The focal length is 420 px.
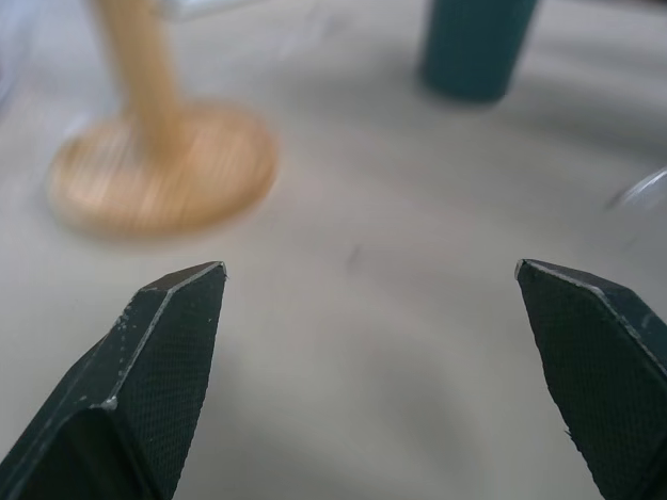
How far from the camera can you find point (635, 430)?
0.062m

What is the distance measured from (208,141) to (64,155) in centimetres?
7.9

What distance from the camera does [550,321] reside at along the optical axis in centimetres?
8.6

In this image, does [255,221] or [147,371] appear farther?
[255,221]

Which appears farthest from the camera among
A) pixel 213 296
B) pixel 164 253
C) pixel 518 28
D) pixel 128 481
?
pixel 518 28

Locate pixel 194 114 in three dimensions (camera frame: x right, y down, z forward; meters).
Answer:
(-0.080, -0.078, 0.242)

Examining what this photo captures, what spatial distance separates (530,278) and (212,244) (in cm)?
13.9

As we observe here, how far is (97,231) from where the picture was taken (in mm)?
194

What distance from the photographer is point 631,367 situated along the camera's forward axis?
2.47 inches

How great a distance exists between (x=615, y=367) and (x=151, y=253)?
0.572 feet

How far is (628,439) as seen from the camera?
6.3cm

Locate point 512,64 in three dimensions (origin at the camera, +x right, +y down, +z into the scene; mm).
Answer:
(128, -133, 299)

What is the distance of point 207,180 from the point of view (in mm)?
213

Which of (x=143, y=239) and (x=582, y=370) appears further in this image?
(x=143, y=239)

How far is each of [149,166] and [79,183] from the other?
37 mm

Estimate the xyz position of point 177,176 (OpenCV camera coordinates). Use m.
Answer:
(-0.079, -0.037, 0.213)

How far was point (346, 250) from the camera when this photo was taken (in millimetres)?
190

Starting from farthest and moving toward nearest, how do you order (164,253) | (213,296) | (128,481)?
(164,253) → (213,296) → (128,481)

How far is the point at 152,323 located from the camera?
0.065 m

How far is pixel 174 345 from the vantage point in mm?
71

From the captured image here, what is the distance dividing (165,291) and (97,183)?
173 millimetres

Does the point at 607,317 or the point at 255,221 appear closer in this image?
the point at 607,317
